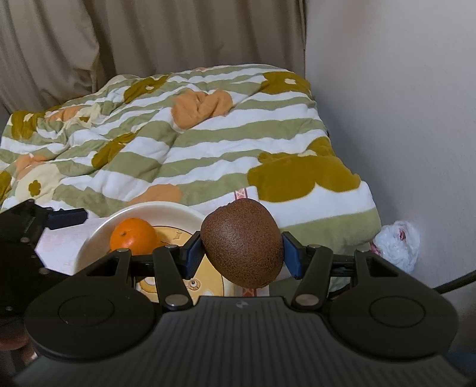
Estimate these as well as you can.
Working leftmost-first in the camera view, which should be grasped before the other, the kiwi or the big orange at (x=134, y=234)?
the big orange
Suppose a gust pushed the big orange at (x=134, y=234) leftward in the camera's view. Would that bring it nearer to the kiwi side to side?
no
